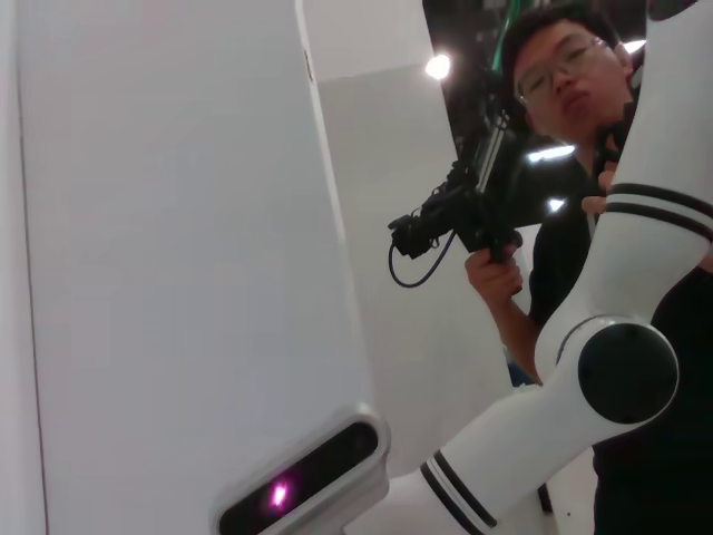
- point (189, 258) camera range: 83.8 centimeters
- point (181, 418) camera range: 79.7 centimeters
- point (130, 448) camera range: 79.6 centimeters
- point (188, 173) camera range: 86.2 centimeters
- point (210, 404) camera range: 79.7 centimeters
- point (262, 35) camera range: 89.1 centimeters
